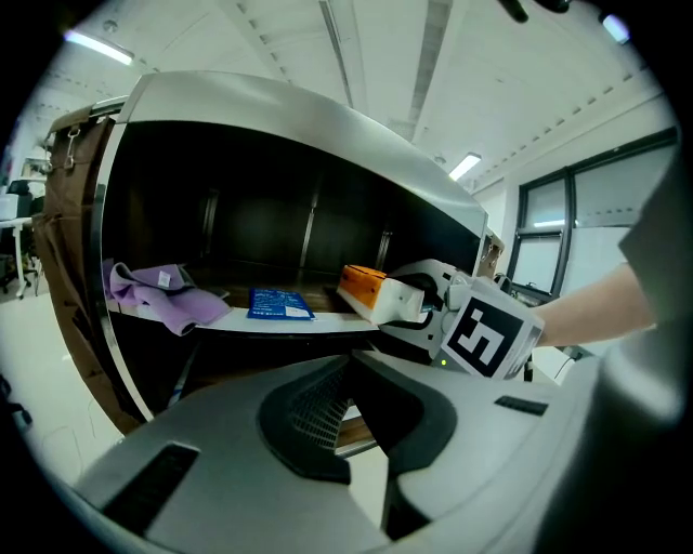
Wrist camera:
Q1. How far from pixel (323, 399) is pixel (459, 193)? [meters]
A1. Looks like 0.402 meters.

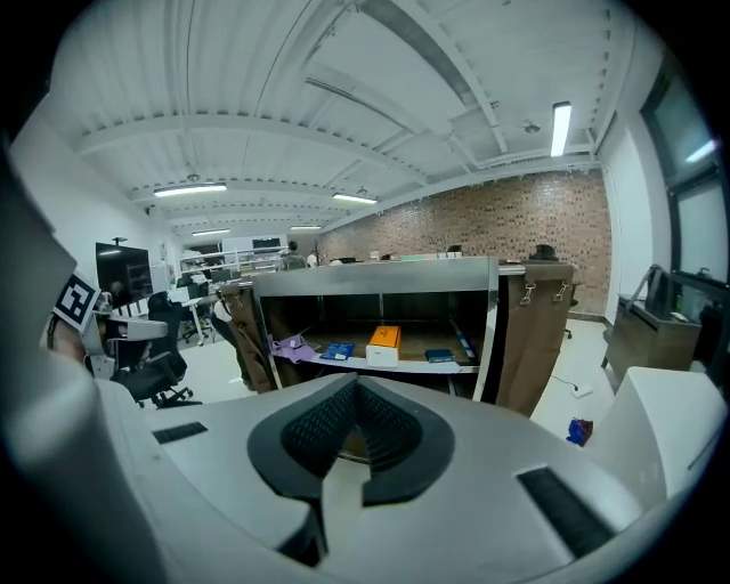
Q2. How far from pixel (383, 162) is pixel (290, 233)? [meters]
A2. Looks like 3.122 meters.

